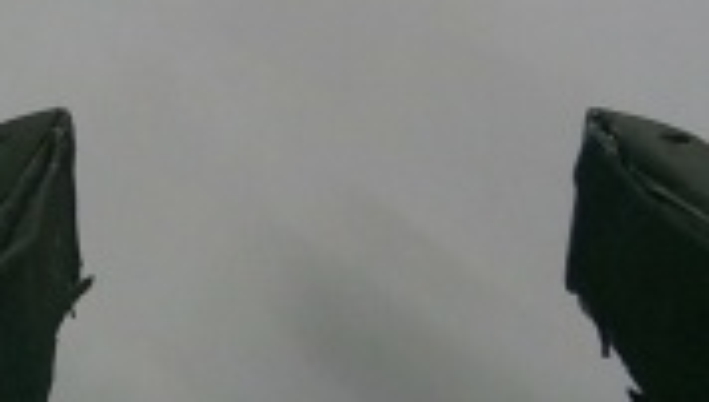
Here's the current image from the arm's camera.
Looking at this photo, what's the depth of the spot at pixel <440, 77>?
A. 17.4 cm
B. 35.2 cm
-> A. 17.4 cm
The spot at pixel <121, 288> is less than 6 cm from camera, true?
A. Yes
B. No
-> B. No
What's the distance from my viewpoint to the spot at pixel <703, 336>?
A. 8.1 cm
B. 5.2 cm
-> A. 8.1 cm
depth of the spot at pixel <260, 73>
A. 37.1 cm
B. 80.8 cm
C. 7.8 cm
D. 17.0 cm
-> D. 17.0 cm
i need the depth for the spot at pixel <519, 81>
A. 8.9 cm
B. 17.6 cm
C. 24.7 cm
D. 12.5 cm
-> B. 17.6 cm
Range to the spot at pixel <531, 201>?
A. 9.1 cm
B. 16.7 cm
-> B. 16.7 cm
